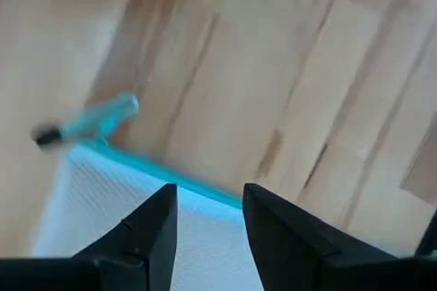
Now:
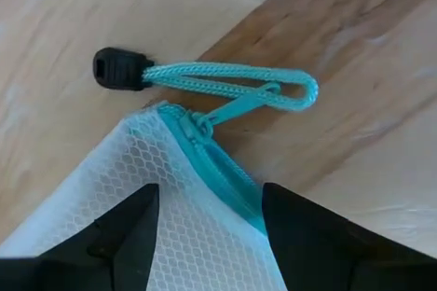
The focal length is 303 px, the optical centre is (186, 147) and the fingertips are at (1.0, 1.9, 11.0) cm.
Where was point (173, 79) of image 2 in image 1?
[77, 127]
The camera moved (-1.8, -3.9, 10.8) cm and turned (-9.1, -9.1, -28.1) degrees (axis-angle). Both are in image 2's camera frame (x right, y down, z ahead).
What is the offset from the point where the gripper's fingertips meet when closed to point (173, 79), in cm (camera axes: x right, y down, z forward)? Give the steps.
In image 1: (77, 127)
Lens distortion: too large to triangulate
Depth by eye ≈ 9.6 cm
Right of the camera = (x − centre x) × depth ÷ focal length = (173 − 186) × 9.6 ÷ 303 = -0.4 cm
Down from the camera = (y − centre y) × depth ÷ focal length = (79 − 147) × 9.6 ÷ 303 = -2.2 cm
Offset = (right, down, depth) − fingertips = (-0.4, -2.2, 9.6) − (1.0, 1.9, 11.0) = (-1.4, -4.1, -1.4) cm
If I closed now, would that point be between the fingertips? no
